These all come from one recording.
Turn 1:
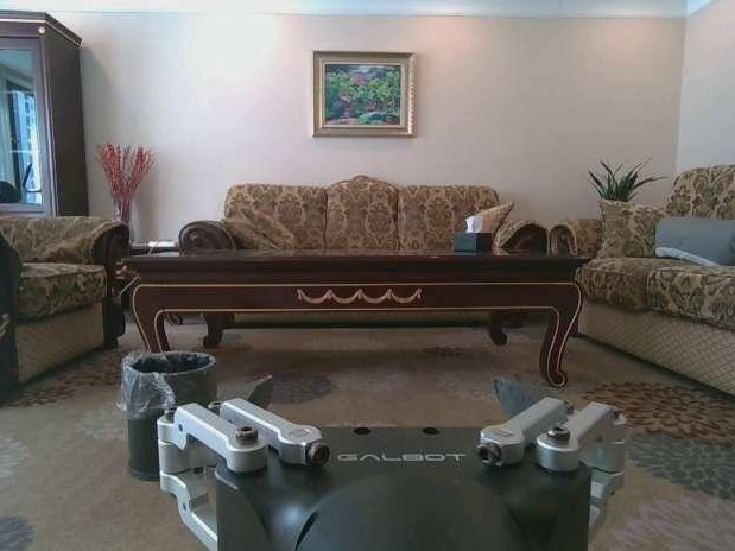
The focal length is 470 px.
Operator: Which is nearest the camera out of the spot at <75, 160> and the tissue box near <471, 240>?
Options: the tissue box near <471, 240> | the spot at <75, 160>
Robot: the tissue box near <471, 240>
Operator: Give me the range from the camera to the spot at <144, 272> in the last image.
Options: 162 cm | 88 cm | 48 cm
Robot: 162 cm
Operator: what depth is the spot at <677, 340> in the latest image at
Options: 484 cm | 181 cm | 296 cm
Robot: 181 cm
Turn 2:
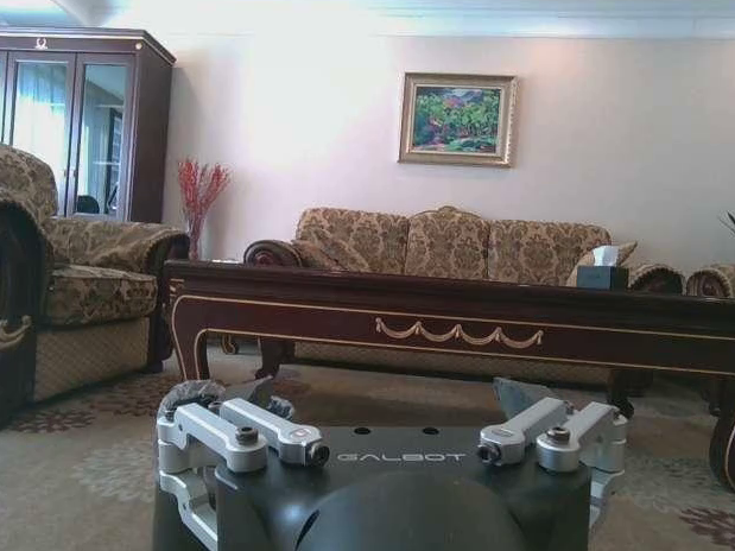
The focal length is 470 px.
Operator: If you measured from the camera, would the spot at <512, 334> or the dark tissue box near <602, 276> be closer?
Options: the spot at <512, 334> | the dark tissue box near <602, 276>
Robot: the spot at <512, 334>
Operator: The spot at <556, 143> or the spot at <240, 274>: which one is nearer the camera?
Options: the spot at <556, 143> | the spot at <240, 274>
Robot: the spot at <240, 274>
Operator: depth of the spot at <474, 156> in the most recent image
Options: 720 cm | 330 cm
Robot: 330 cm
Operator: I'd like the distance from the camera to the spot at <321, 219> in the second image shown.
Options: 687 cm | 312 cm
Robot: 312 cm
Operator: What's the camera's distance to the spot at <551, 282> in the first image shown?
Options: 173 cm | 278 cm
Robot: 173 cm
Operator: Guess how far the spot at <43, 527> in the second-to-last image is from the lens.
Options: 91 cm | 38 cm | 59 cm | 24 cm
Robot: 91 cm
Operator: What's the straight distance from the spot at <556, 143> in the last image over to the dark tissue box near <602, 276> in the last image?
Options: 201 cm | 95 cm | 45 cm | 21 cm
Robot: 201 cm
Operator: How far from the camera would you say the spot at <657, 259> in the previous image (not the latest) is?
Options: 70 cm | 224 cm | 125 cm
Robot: 224 cm
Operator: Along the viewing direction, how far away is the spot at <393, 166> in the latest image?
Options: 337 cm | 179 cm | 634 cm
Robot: 337 cm
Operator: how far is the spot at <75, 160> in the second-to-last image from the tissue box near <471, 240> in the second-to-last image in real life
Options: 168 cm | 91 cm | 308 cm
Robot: 308 cm
